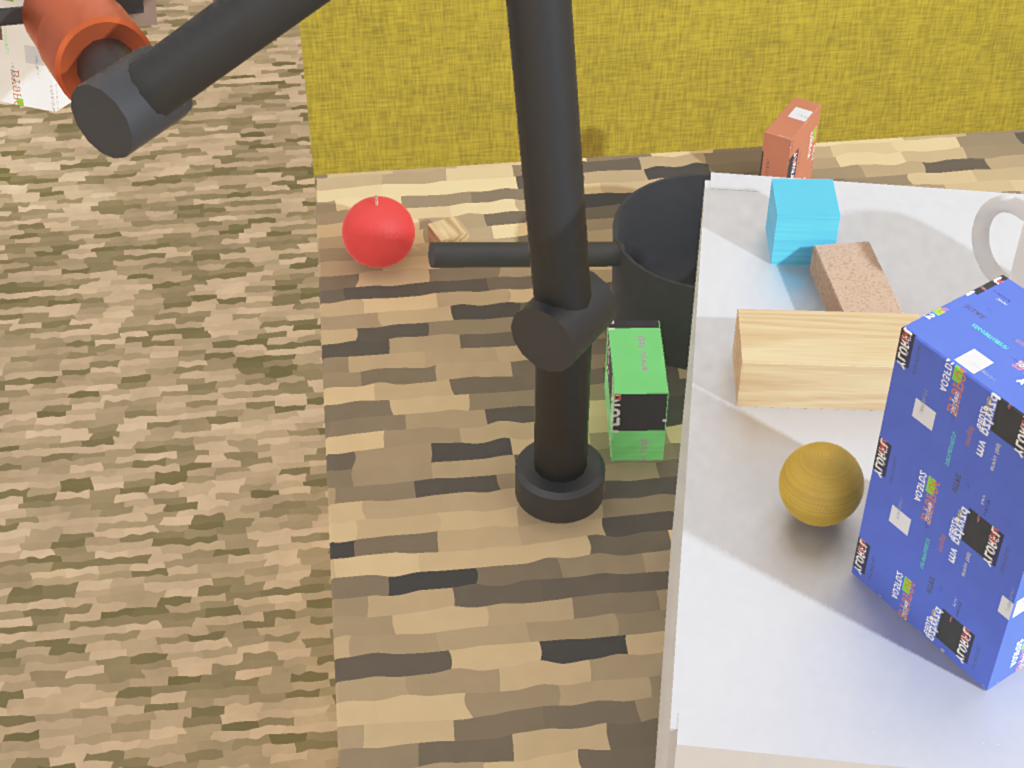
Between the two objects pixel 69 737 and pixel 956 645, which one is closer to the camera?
pixel 956 645

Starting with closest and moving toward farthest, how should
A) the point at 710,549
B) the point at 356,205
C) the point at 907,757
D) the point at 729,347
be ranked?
the point at 907,757, the point at 710,549, the point at 729,347, the point at 356,205

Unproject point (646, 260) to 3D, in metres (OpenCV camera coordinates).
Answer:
(0.127, -0.117, 1.571)

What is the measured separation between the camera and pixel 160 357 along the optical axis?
2416 mm

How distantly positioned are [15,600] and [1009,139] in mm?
1300

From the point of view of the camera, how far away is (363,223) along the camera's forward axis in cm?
153.7

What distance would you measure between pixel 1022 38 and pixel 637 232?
74.9cm

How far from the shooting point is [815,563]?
829 millimetres

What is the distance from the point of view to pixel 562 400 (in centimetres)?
125.9

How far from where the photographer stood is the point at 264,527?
2.166 meters

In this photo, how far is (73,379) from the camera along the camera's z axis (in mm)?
2380

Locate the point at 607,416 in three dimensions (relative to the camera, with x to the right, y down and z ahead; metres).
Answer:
(0.082, 0.028, 1.421)

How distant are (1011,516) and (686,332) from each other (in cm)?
74.4

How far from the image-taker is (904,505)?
0.766m

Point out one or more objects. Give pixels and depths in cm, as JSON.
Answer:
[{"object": "ball", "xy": [821, 484], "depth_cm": 81.9}]

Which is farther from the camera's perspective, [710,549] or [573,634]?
[573,634]

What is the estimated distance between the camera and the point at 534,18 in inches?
41.61

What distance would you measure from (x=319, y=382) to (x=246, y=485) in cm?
22.1
